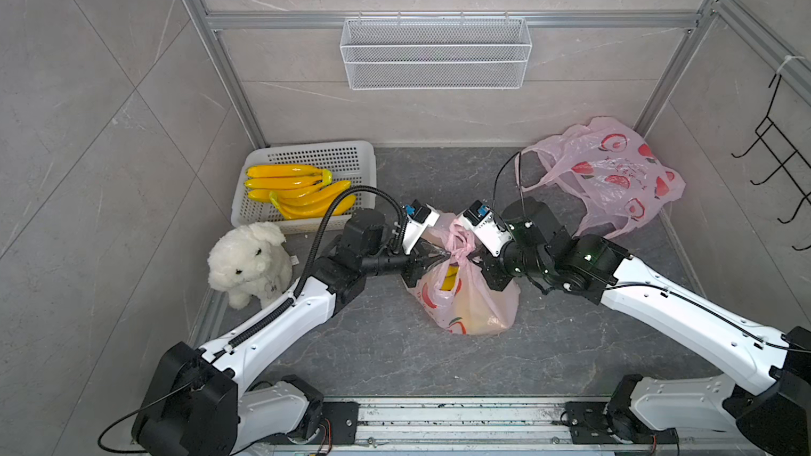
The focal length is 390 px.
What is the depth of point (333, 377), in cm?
81.1
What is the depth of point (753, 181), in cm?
78.0
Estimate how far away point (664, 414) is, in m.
0.586
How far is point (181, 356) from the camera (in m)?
0.431
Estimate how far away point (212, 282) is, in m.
0.766
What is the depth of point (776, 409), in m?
0.394
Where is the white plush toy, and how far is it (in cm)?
(249, 262), 77.7 cm
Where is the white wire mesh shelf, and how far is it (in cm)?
(386, 62), 101.2 cm
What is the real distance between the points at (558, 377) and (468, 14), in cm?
83.6
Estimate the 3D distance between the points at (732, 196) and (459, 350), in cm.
71.6
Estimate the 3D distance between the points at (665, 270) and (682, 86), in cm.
50.3
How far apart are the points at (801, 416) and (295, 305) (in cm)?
56.8
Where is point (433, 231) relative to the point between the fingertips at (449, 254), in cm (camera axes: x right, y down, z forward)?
-3.1, -3.9, 4.1
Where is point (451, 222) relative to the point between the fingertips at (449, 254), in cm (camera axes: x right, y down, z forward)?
0.0, -7.2, -7.5
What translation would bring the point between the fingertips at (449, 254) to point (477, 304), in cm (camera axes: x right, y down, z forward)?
5.6, 10.0, 0.7
